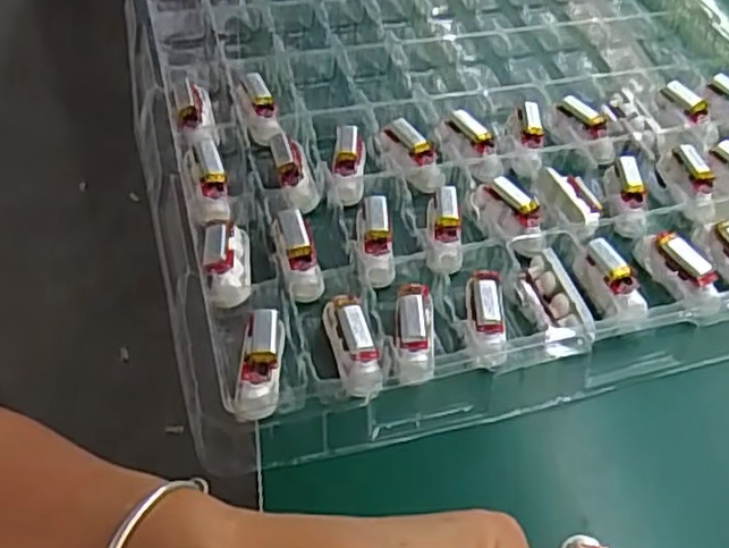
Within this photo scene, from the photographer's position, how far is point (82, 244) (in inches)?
60.55

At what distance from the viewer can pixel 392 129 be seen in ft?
1.72

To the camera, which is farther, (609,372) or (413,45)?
(413,45)

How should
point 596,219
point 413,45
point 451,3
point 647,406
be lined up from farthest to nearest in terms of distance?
point 451,3, point 413,45, point 596,219, point 647,406

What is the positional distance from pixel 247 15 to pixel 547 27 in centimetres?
24.4

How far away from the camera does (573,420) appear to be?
0.41 metres

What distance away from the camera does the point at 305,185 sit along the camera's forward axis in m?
0.49

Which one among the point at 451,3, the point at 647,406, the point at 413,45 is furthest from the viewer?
the point at 451,3

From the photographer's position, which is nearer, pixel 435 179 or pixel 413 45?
pixel 435 179

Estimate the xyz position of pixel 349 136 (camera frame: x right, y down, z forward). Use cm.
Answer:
(-0.9, -9.3, 52.3)

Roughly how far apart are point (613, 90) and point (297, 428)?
374 mm

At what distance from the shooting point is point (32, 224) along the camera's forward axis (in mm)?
1564

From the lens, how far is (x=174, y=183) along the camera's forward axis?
1.532 feet

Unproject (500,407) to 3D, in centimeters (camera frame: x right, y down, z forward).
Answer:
(7.1, 7.0, 40.1)

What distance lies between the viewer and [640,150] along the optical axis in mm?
527

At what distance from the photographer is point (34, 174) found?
5.232 feet

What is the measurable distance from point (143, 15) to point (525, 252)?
341 mm

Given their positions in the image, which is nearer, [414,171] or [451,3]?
[414,171]

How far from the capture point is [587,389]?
416 mm

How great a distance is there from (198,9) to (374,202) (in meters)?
0.27

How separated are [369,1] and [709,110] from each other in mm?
282

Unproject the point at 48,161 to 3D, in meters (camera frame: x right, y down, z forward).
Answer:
(-0.646, -0.231, 1.619)

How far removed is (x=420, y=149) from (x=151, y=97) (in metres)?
0.18
